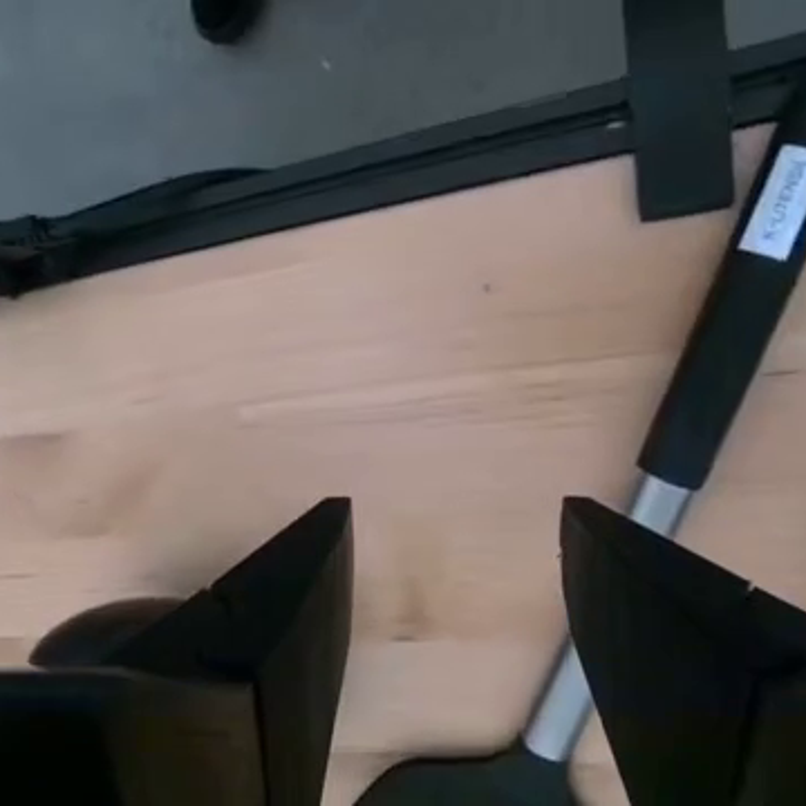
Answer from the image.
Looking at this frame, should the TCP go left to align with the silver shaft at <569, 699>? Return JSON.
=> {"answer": false}
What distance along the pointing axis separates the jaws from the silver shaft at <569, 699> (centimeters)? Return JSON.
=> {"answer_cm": 10.0}
